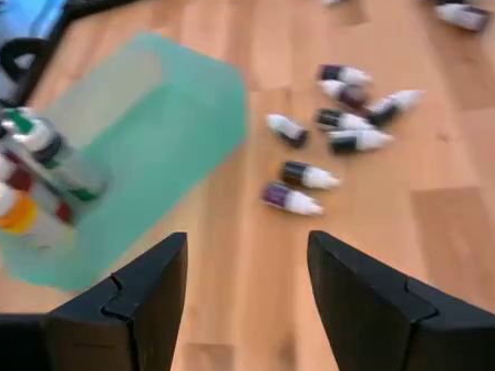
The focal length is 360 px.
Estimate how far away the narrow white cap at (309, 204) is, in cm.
27.2
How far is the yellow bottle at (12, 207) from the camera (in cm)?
29.1
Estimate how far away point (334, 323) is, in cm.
8.7
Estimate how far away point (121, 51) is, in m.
0.415
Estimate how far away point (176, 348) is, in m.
0.266
